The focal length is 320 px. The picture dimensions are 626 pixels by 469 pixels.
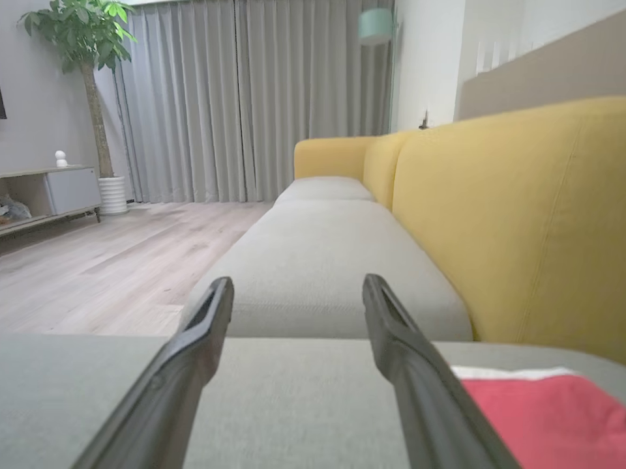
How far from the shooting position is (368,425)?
264 mm

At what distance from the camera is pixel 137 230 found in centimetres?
246.8

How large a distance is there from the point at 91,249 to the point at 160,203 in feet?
6.007

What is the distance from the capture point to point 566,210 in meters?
0.461

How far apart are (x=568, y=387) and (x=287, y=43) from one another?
3.736 meters

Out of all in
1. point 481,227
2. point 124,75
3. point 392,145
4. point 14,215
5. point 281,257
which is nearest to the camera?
point 481,227

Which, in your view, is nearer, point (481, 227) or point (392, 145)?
point (481, 227)

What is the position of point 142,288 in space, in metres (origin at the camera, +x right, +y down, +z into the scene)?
(-0.793, 0.249, 1.432)

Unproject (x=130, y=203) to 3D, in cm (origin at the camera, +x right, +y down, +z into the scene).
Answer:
(-216.9, -37.0, 373.0)

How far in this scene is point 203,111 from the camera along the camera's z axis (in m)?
3.528

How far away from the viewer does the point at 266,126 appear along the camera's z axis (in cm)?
354.9

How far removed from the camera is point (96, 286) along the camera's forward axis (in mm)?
1431

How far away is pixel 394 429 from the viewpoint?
0.260 meters

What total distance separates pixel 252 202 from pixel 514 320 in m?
3.291

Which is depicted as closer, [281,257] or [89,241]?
[281,257]

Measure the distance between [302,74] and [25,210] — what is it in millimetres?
2739

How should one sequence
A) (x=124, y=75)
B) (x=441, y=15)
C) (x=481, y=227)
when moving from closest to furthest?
(x=481, y=227)
(x=441, y=15)
(x=124, y=75)

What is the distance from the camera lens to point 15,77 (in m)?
2.325

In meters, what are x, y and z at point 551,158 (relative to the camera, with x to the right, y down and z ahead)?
(0.341, -0.108, 0.480)

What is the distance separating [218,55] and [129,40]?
0.919m

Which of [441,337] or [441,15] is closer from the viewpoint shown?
[441,337]

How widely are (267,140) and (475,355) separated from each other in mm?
3476

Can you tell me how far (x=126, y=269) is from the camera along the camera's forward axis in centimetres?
164.9
